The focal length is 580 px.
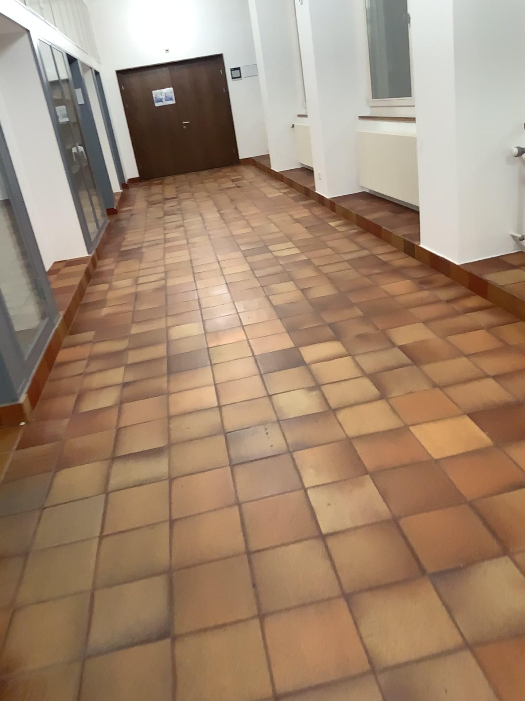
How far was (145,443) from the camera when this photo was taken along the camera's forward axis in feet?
8.46

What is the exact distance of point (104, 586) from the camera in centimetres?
183

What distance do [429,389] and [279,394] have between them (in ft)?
2.30

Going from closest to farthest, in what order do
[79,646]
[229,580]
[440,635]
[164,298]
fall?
1. [440,635]
2. [79,646]
3. [229,580]
4. [164,298]

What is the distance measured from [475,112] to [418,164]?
627 millimetres

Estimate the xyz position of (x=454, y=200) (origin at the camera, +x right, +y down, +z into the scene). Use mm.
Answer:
(1236, -915, 3730)

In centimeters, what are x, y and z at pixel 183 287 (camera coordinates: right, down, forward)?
(-62, -44, 464)

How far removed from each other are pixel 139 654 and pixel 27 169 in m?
4.27

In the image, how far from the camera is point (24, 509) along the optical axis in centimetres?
228

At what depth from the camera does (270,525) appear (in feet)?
6.46

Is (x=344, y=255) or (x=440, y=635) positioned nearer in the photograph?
(x=440, y=635)

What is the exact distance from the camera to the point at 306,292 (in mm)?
4117

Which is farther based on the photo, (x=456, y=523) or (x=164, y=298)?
(x=164, y=298)

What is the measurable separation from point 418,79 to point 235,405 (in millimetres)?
2595

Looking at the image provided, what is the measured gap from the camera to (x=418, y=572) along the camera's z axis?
1.69 m

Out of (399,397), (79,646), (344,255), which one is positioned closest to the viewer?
(79,646)

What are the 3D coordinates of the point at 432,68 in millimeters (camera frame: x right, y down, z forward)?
(1065, -1708, 3625)

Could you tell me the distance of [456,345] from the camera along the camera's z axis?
299 centimetres

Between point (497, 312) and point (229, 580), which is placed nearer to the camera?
point (229, 580)

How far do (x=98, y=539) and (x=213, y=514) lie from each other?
1.34 feet

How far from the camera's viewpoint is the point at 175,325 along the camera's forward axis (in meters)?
3.90

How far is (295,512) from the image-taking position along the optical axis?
6.61 feet

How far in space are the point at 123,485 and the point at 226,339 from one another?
140 centimetres
